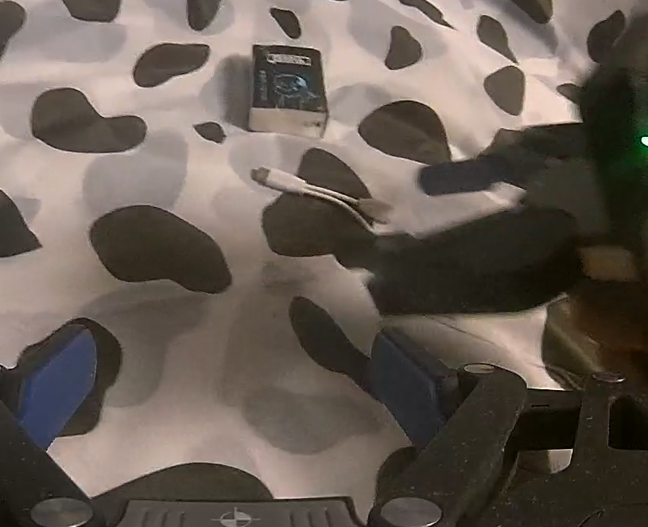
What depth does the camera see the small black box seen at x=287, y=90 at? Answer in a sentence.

It's roughly 37.4cm from the lens.

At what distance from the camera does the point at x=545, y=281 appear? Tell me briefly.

Somewhere near 20.4cm.

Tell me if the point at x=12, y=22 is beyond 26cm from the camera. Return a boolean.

True

